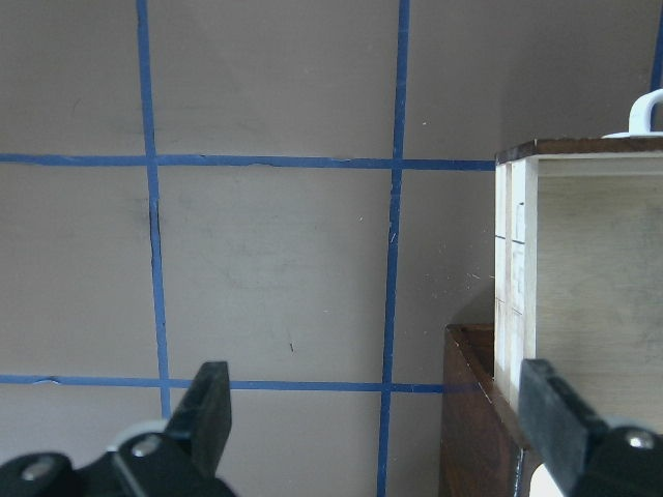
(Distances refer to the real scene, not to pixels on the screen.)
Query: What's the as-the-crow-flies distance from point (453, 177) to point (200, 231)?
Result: 256 mm
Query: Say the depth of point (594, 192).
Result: 363 mm
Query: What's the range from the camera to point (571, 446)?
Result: 109 mm
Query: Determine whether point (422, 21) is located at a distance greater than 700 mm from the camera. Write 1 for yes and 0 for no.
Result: 0
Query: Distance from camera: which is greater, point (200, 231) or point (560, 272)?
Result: point (200, 231)
